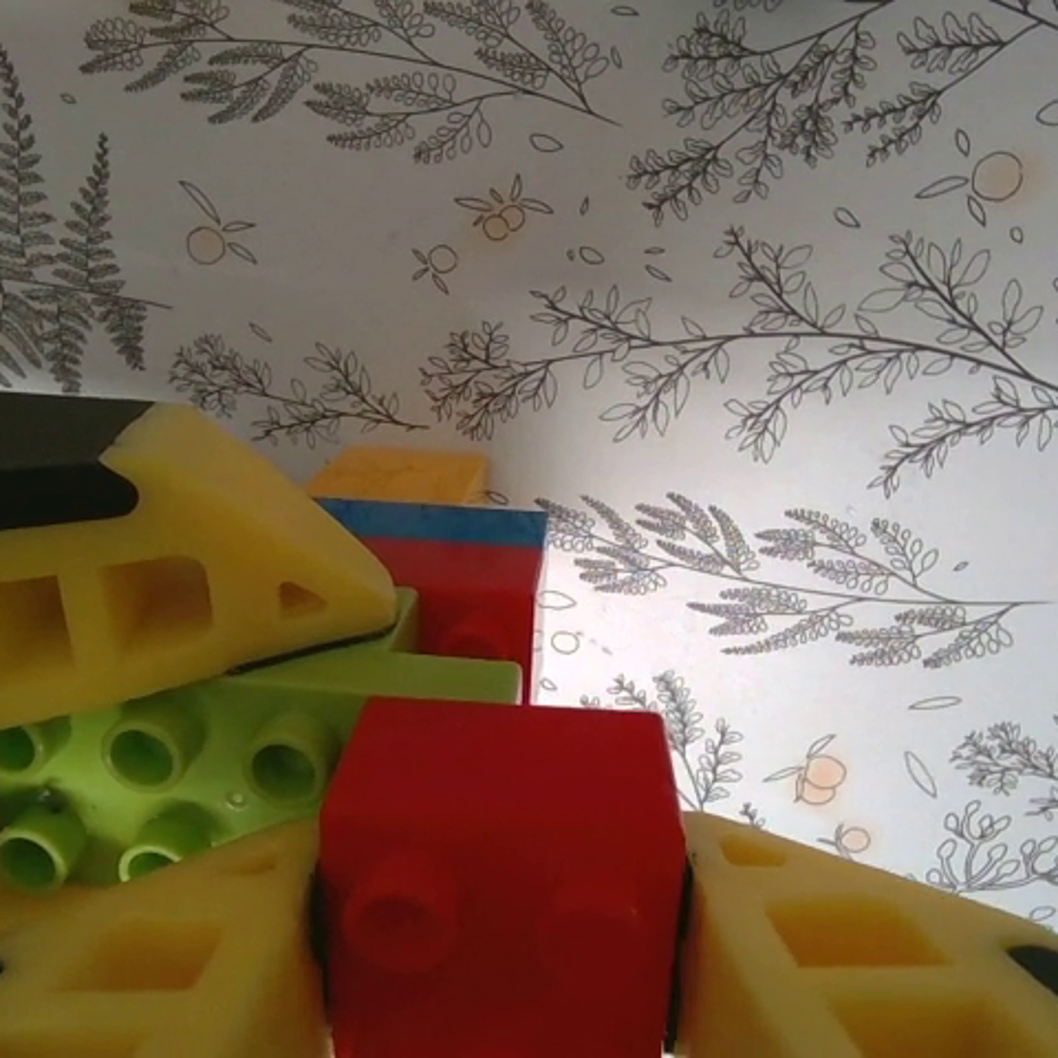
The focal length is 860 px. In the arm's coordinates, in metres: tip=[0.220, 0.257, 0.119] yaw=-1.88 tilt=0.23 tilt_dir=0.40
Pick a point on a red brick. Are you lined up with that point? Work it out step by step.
Red brick: at (494, 847)
Going straight down, the gripper lands at: (500, 856)
Error right in the image ≈ 0.002 m
Error up in the image ≈ 0.012 m
Image right, in the arm's axes = (cos(yaw), sin(yaw)) = (cos(-1.88), sin(-1.88)) = (-0.304, -0.953)
Image up, in the arm's axes = (-sin(yaw), cos(yaw)) = (0.953, -0.304)
Move = error right × image right + error up × image up = 0.002 × (-0.304, -0.953) + 0.012 × (0.953, -0.304) = (0.011, -0.006) m
Target = tip + move = (0.220, 0.257) + (0.011, -0.006) = (0.231, 0.251) m
Distance to move = √(0.011² + (-0.006)²) = 0.013 m
Lined up (within 0.02 m)? 0.013 < 0.02, so yes
